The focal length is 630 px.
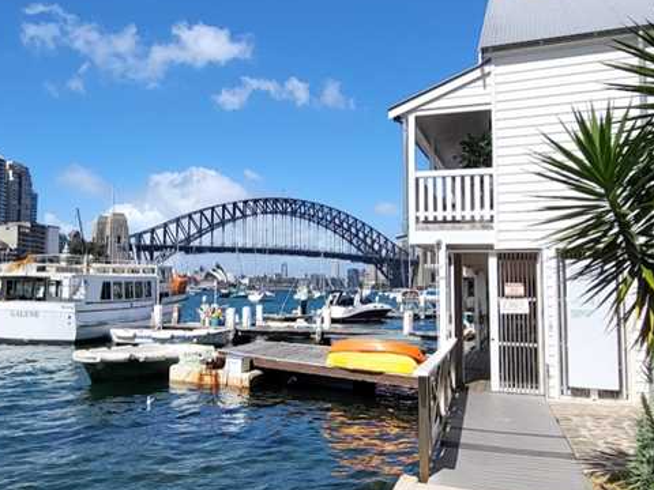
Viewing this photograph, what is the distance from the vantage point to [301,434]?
1264 centimetres

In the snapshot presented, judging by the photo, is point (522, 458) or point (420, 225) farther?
point (420, 225)

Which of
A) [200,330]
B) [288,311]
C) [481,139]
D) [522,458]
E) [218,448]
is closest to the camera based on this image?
[522,458]

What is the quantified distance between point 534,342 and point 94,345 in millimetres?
23293

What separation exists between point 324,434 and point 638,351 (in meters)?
5.69

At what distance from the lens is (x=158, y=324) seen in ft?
93.6

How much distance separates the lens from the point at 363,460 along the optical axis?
1080 centimetres

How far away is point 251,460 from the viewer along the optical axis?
1085 cm

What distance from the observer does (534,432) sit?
9.22 meters

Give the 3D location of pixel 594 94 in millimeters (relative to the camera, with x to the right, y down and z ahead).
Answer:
(4596, -2643, 11570)

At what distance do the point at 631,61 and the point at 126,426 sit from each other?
1198 centimetres

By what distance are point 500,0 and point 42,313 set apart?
78.0ft

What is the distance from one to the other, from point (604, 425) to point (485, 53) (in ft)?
22.0

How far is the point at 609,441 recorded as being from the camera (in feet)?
29.1

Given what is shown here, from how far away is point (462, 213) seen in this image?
12.3 metres

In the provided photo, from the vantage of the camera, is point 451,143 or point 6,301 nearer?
point 451,143

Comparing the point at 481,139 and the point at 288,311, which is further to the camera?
the point at 288,311

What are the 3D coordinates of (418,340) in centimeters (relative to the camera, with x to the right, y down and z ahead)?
(338, 363, 2474)

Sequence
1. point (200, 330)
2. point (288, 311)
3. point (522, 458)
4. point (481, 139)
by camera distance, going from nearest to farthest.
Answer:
1. point (522, 458)
2. point (481, 139)
3. point (200, 330)
4. point (288, 311)

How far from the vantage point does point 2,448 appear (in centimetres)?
1140

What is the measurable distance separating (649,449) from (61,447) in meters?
9.96

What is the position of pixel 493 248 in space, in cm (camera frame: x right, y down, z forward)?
(302, 5, 1214)

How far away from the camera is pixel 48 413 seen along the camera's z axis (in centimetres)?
1465
